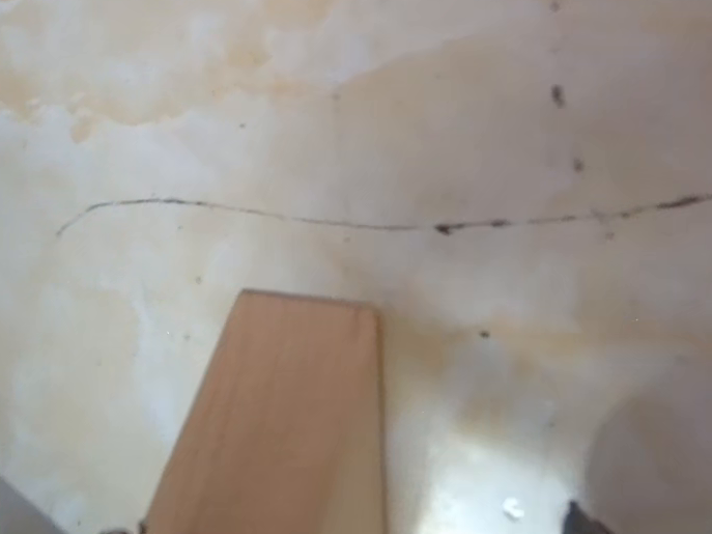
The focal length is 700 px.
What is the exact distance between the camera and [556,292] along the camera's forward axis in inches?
3.98

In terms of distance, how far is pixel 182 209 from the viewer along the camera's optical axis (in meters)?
0.131

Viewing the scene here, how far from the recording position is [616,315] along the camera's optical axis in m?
0.098

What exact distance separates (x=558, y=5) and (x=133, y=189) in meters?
0.086

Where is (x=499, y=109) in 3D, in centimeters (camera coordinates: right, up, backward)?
(2.1, 2.2, -9.9)

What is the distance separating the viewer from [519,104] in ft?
0.321

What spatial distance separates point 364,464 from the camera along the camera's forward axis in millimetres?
114

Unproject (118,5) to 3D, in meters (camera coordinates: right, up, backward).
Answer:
(-0.046, 0.047, -0.129)

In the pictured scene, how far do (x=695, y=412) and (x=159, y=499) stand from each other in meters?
0.078

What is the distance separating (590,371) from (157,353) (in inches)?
3.26

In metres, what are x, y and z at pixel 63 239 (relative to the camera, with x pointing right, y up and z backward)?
(-0.062, 0.006, -0.148)

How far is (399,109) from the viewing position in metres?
0.106

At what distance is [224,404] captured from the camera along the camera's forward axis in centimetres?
11.5

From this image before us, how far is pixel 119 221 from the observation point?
0.457 ft

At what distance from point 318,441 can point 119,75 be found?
0.075 metres

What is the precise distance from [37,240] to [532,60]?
112 mm

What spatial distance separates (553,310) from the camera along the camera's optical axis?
102 millimetres

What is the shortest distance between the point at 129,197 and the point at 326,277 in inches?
1.81
